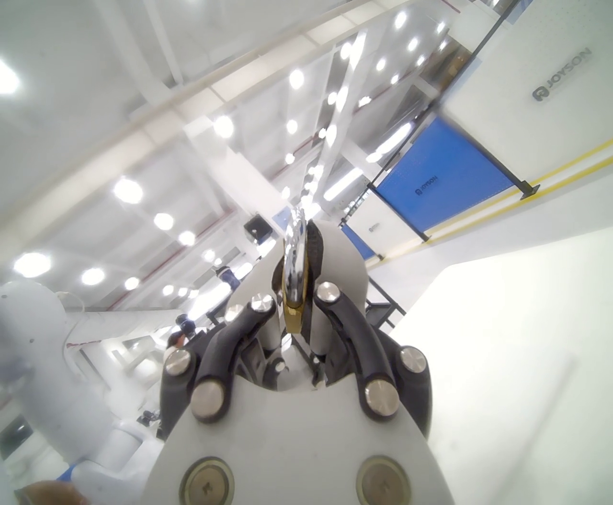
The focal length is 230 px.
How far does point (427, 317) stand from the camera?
0.541 meters

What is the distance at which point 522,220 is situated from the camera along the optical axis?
1.739 metres

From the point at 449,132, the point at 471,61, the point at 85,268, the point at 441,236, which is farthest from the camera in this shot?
the point at 85,268

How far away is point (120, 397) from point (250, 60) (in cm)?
832.7

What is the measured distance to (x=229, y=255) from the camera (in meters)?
6.784

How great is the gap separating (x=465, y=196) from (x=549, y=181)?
0.803 m

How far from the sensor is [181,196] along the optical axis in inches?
200.68

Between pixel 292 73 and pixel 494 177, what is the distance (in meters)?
4.322

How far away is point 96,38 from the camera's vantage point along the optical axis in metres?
2.571

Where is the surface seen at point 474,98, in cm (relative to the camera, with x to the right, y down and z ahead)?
(138.2, -117.6, 178.0)

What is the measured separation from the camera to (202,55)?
363.9 cm

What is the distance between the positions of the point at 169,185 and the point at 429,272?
16.171ft

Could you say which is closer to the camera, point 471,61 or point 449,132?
point 471,61

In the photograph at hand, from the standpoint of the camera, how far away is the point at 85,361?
5361mm

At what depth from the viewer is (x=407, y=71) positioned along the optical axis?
6.508 meters

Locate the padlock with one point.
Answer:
(292, 280)

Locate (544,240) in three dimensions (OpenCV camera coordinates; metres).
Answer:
(1.521, -0.013, 1.374)

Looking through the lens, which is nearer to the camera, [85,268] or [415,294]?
[415,294]
